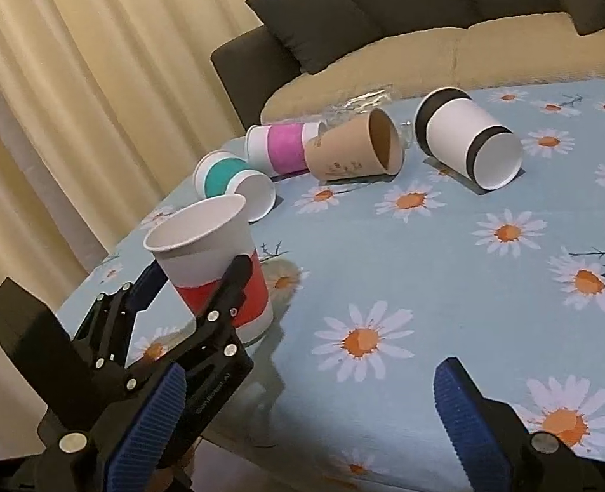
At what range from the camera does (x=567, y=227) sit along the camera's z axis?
0.232 m

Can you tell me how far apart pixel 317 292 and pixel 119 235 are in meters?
0.909

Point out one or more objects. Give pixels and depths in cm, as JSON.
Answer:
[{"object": "dark sofa", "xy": [470, 16], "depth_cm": 103.7}]

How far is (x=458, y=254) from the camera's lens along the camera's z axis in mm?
261

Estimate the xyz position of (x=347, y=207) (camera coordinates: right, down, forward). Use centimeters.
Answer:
(4.3, -3.7, 37.4)

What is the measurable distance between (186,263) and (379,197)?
20.8 centimetres

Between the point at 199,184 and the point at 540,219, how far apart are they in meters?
0.366

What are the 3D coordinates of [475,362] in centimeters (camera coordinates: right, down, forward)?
(9.3, 6.2, 18.8)

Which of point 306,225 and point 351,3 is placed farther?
point 351,3

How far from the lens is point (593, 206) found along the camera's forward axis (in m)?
0.233

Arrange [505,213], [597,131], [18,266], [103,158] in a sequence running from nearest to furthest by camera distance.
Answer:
[505,213]
[597,131]
[18,266]
[103,158]

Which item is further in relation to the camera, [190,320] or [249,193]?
[249,193]

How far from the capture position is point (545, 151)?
0.313 meters

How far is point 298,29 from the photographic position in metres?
1.051

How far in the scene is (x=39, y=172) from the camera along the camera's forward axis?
776 mm

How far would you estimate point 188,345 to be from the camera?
0.203m

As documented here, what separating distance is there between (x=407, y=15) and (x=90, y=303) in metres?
1.248

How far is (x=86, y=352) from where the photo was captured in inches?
8.86
